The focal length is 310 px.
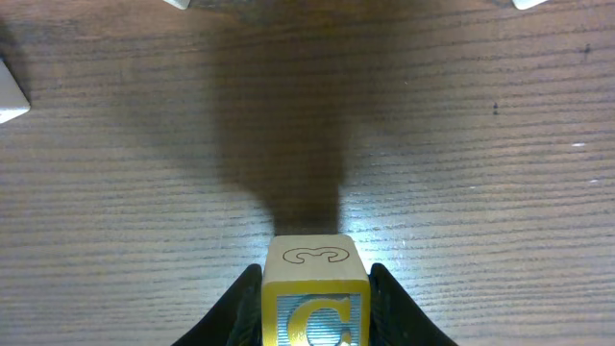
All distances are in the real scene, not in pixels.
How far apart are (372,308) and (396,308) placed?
0.012 meters

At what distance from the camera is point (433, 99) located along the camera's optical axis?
11.7 cm

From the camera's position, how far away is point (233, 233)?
0.417 feet

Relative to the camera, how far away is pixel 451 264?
0.133 metres

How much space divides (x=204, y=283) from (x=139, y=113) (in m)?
0.073

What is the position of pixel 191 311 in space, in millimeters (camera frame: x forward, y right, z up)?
(135, -51, -60)

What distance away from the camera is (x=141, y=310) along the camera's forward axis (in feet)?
0.439

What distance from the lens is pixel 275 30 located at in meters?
0.110

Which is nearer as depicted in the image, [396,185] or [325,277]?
[325,277]

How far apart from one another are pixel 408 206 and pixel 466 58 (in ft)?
0.196

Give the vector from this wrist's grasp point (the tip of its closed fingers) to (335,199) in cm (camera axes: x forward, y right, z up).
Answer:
(3.0, 1.1, 2.3)

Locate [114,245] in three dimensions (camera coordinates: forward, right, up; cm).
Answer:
(12.7, -8.0, -3.0)

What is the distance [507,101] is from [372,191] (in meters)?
0.062

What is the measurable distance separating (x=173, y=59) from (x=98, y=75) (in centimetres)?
2.8

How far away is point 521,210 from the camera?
0.129 metres

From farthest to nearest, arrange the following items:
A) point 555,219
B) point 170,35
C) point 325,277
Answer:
point 555,219 > point 170,35 > point 325,277

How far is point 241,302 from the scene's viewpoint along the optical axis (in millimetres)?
70

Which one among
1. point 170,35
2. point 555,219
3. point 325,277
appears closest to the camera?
point 325,277

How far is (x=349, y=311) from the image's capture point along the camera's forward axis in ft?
0.258

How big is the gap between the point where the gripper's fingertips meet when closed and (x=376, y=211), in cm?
4.6

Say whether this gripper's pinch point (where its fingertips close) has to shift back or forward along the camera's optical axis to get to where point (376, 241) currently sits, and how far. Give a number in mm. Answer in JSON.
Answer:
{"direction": "forward", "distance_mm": 35}

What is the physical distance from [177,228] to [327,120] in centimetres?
7.4

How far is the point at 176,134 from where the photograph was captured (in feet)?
0.385

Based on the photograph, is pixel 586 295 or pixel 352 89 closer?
pixel 352 89

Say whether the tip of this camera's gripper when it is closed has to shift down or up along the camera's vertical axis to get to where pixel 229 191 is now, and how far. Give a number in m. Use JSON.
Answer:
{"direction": "up", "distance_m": 0.026}

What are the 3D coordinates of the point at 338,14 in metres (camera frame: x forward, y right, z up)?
(0.110, 0.010, 0.056)
